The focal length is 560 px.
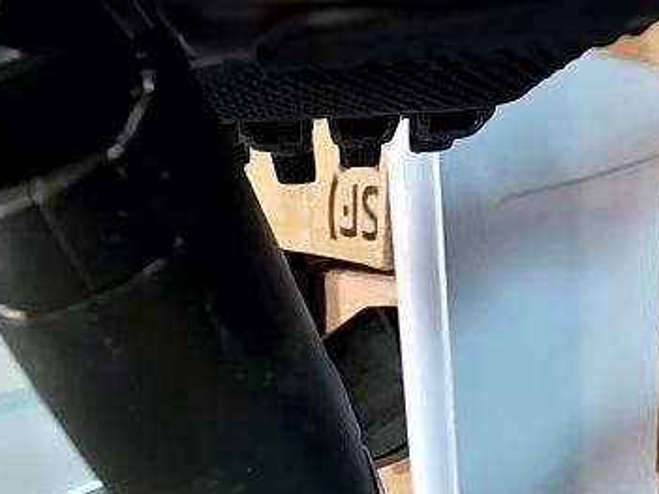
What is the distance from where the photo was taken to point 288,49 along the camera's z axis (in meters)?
0.07

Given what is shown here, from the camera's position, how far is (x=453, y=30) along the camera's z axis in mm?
64

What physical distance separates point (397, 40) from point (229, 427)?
0.159 ft

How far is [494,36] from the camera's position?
0.07m

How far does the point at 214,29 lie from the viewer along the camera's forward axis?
0.06m

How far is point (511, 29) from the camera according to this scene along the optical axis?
0.07 metres

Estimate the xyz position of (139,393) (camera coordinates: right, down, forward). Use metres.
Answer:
(-0.022, 0.017, 0.062)

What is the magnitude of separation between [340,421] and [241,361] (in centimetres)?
2.2

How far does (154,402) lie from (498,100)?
0.210ft

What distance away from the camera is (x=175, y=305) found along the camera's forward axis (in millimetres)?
61

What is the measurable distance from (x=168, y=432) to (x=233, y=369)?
11 millimetres

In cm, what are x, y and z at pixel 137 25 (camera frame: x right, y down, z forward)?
(-1.9, -2.2, 5.8)

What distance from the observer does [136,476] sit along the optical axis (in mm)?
67

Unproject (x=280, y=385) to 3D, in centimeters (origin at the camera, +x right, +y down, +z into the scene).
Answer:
(-0.6, 1.8, 7.0)

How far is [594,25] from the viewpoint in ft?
0.22

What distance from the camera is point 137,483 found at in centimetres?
6.8

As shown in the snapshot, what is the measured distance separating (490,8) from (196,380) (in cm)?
5.0
